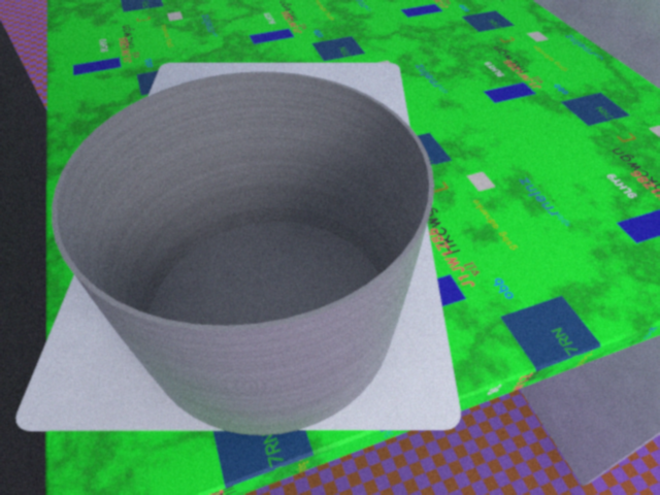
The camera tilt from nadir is 40 deg.
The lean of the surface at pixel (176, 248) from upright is 4 deg.
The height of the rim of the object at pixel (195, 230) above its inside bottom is 5.3 inches.
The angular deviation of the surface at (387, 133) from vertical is 2 deg.
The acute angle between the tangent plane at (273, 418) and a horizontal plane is 86 deg.
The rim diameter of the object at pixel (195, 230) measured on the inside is 7.6 inches.
